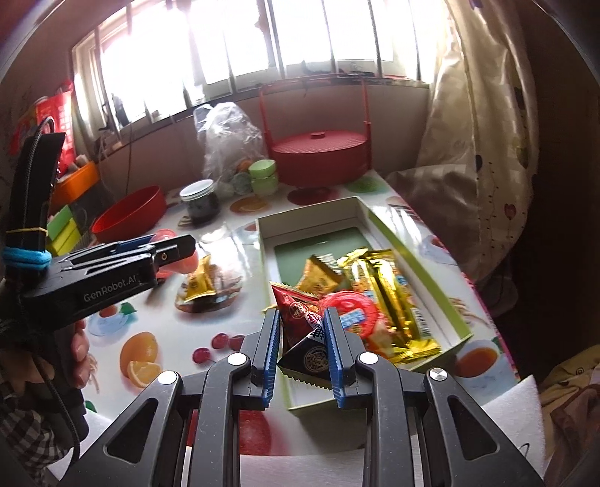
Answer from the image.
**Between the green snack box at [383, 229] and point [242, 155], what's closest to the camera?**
green snack box at [383, 229]

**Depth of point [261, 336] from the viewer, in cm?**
9.2

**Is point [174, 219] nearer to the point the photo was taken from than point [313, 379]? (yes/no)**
No.

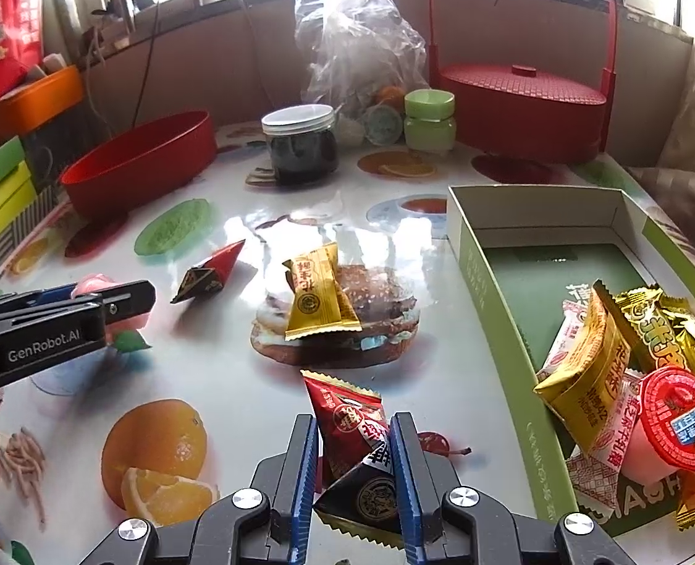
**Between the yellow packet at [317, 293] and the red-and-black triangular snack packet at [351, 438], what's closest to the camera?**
red-and-black triangular snack packet

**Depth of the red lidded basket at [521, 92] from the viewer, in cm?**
32.5

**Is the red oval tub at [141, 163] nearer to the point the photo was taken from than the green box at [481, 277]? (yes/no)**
No.

